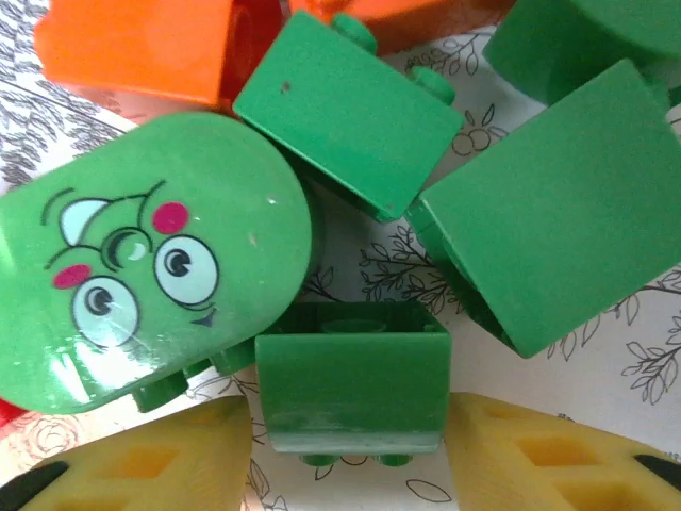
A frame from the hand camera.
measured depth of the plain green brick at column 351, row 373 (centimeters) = 6.8
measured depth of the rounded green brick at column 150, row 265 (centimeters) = 6.5
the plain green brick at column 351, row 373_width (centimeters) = 3.2
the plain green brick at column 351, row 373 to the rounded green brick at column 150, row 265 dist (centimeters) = 3.7
